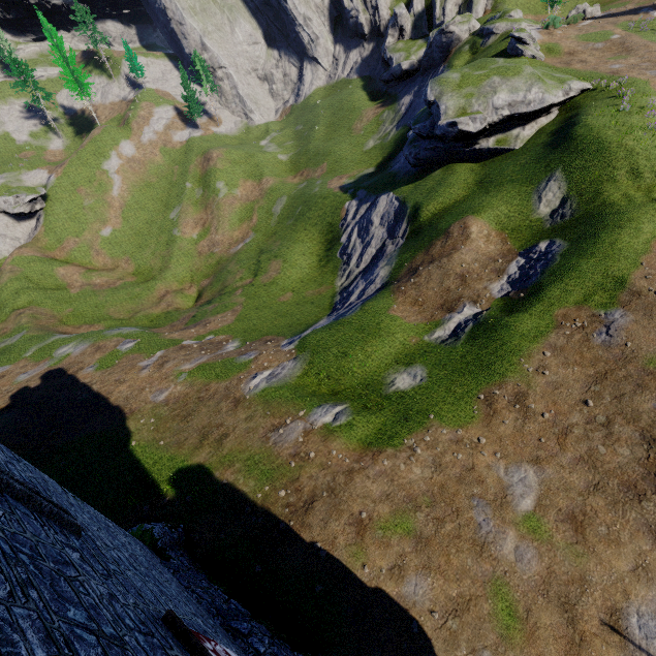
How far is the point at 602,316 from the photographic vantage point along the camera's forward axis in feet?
58.0

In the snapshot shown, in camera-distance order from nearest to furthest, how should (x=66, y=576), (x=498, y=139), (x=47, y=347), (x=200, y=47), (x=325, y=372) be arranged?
(x=66, y=576) → (x=325, y=372) → (x=498, y=139) → (x=47, y=347) → (x=200, y=47)

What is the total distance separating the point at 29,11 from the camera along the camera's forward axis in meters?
64.9

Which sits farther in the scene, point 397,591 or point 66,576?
point 397,591

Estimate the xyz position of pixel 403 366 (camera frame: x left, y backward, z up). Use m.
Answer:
(-4.89, -21.43, -2.47)

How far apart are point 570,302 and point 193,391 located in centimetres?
2557

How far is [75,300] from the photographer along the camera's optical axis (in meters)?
45.3

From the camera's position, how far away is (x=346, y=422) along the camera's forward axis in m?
18.6

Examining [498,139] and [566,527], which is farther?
[498,139]

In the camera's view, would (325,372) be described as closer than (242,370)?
Yes

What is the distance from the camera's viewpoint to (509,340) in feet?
61.5

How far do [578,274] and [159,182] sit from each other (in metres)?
65.9

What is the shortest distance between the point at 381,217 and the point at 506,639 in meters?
34.6

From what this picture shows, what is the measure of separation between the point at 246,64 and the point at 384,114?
35728 millimetres

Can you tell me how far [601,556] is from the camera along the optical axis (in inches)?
471

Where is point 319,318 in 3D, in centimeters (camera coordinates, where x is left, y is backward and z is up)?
(82, -3281, 93)

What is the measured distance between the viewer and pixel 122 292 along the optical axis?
4745cm

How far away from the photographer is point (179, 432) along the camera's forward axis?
851 inches

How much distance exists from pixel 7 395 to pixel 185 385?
1702cm

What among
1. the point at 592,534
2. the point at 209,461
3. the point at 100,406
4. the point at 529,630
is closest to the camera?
the point at 529,630

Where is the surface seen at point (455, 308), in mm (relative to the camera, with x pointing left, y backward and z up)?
(-9081, -23637, 1408)

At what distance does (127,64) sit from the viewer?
212 ft

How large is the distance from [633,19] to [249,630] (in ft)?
210
